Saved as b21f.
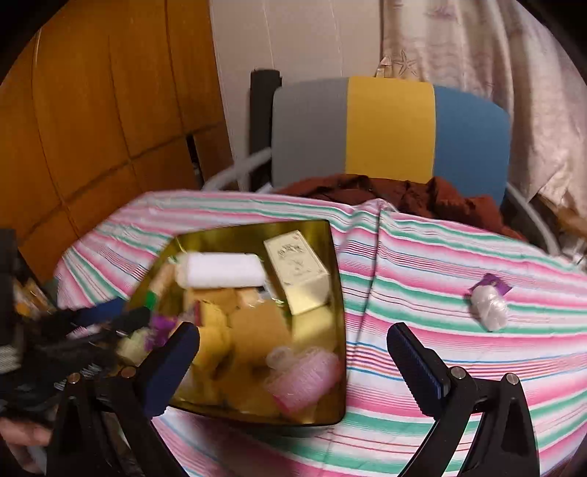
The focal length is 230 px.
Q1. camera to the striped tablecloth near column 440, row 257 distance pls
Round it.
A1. From the viewpoint of this photo, the striped tablecloth near column 440, row 257 is 32 centimetres away.

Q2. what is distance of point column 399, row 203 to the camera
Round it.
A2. From the lens, point column 399, row 203 is about 72 centimetres away.

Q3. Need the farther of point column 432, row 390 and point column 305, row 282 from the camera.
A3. Comparing point column 432, row 390 with point column 305, row 282, the object at greater depth is point column 305, row 282.

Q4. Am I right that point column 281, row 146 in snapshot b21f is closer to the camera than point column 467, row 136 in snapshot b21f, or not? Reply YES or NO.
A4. NO

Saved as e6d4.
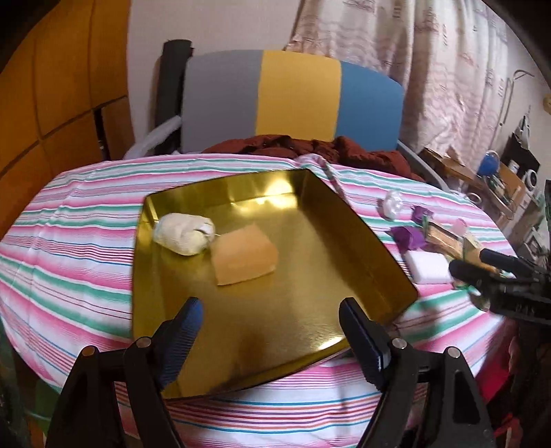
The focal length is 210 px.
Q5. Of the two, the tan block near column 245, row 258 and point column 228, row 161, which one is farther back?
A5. Given the tan block near column 245, row 258 and point column 228, row 161, the farther one from the lens is point column 228, row 161.

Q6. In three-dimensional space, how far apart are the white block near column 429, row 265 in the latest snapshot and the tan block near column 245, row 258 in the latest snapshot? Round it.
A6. The actual distance between the white block near column 429, row 265 in the latest snapshot and the tan block near column 245, row 258 in the latest snapshot is close to 28 centimetres.

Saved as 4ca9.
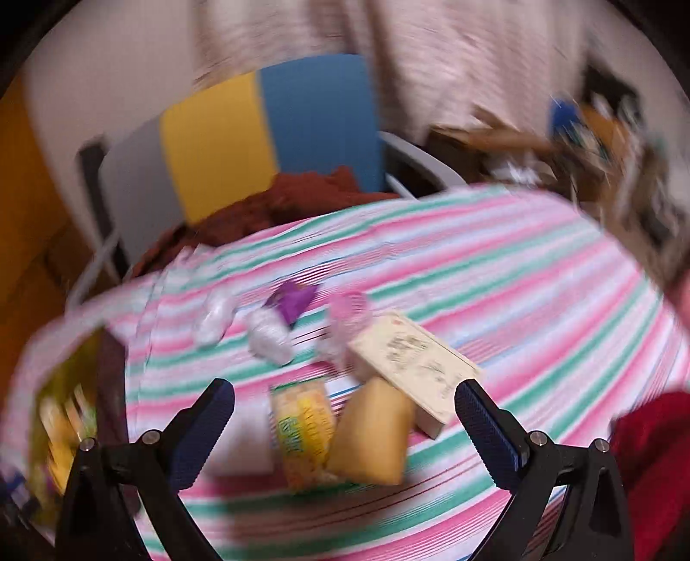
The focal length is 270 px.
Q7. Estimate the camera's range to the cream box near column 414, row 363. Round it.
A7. The estimated depth of the cream box near column 414, row 363 from the camera is 19 centimetres.

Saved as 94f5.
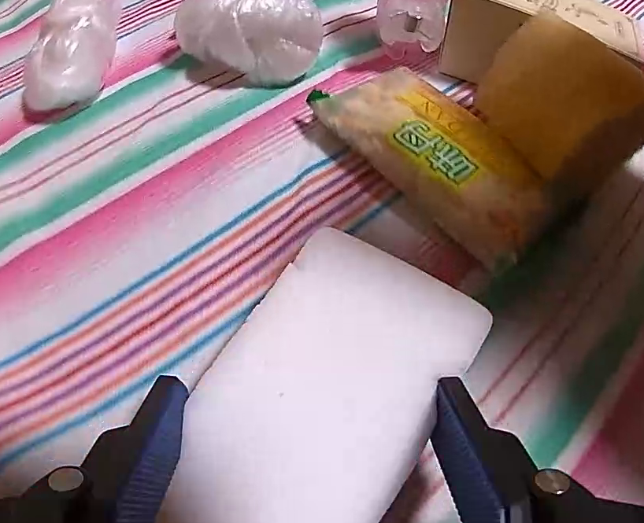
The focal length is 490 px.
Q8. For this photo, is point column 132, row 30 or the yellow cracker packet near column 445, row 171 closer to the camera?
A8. In this photo, of point column 132, row 30 and the yellow cracker packet near column 445, row 171, the one closer to the camera is the yellow cracker packet near column 445, row 171.

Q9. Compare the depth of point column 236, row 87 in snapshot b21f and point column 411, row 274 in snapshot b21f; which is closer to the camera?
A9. The nearer to the camera, of point column 236, row 87 in snapshot b21f and point column 411, row 274 in snapshot b21f, is point column 411, row 274 in snapshot b21f.

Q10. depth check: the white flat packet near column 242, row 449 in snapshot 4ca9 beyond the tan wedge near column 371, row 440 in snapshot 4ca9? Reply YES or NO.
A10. YES

